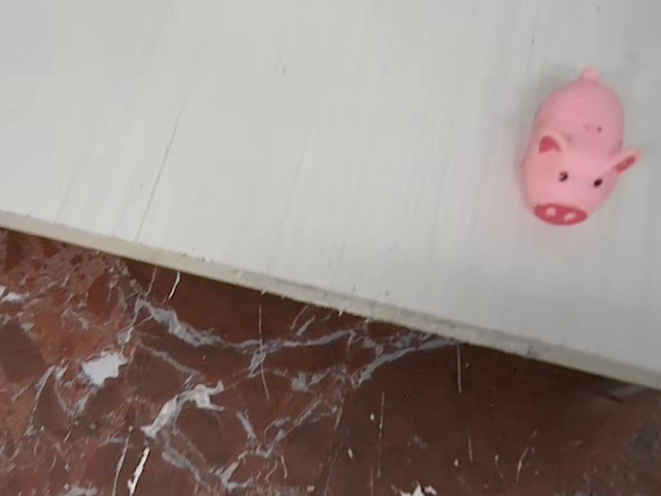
How much distance separates the camera from the spot at [478, 37]? Roughly 26 cm.
Determine whether the spot at [348, 67] is positioned at a distance of less than 20 cm from the camera. Write 1 for yes and 0 for no. 0
The spot at [457, 113] is how far from the camera? Roughly 25 cm.
depth from camera for the spot at [2, 143] Roughly 23 cm.
